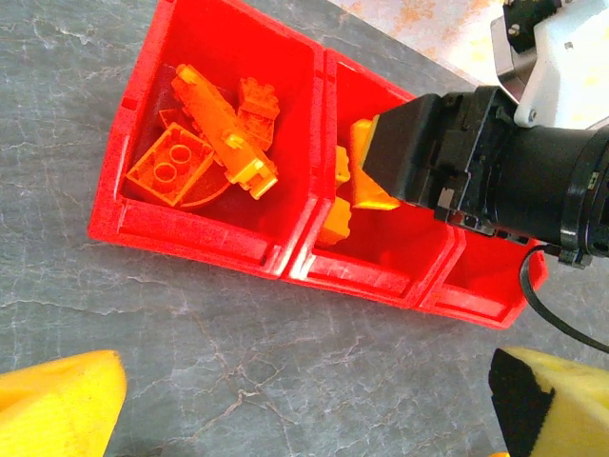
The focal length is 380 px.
> For this photo, is the surface at (122, 327) or the surface at (123, 113) closer to the camera?
The surface at (123, 113).
> Give me the range from the camera to the surface at (362, 359).
29.7 centimetres.
> Tell me how far it is between the surface at (93, 166) and the surface at (290, 364).
19.1 centimetres.
> If I'm looking through this camera, how far away is the surface at (538, 88)?
18.0 centimetres.
> distance camera the surface at (220, 203)
27.9 centimetres.
> how far the surface at (123, 113) from the surface at (220, 203)
10.4 centimetres.
